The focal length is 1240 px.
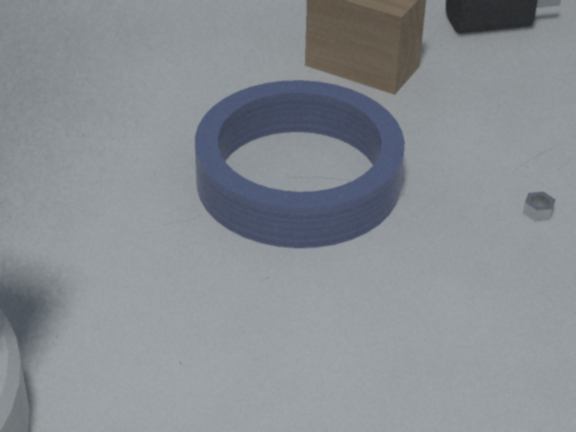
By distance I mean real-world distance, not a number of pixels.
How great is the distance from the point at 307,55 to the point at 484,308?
0.20 m

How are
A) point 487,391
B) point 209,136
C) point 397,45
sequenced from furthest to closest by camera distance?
point 397,45
point 209,136
point 487,391

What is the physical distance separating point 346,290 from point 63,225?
0.13 metres

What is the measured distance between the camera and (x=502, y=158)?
60.7 centimetres

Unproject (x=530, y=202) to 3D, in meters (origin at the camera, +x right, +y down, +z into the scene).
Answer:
(0.111, -0.006, 0.571)

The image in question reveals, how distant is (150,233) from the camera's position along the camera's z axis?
22.08 inches

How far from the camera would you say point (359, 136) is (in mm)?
604

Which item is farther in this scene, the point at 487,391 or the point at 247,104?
the point at 247,104

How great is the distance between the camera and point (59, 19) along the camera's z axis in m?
0.70

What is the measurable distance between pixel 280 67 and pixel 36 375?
242 mm

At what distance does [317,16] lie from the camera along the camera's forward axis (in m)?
0.64

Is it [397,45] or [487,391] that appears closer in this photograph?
[487,391]

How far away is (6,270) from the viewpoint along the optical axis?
0.54 m

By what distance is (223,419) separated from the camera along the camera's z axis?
47.9cm

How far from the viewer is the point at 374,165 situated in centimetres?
56.2

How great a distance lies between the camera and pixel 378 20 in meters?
0.62

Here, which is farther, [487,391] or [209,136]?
[209,136]

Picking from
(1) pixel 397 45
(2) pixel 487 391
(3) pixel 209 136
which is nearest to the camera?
(2) pixel 487 391

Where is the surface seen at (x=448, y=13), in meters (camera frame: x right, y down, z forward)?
(0.090, -0.114, 0.699)

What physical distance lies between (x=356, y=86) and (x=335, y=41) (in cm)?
2.6

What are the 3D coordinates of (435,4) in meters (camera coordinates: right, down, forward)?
(0.085, -0.122, 0.717)

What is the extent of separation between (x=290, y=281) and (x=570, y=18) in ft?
0.89

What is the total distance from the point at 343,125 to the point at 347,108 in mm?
11
